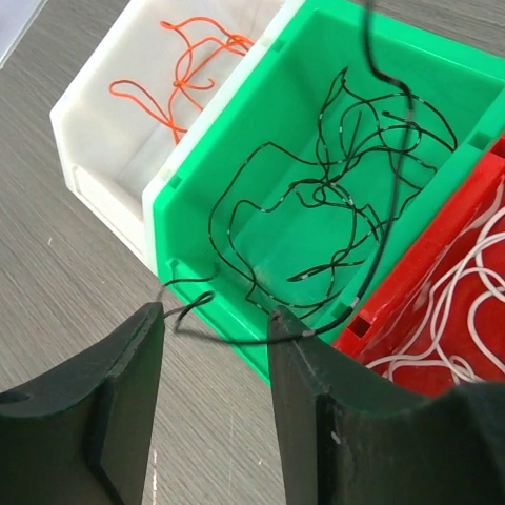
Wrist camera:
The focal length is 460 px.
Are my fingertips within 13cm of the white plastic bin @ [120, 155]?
no
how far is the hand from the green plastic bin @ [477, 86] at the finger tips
about 152mm
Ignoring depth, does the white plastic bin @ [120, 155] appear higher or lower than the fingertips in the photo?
higher
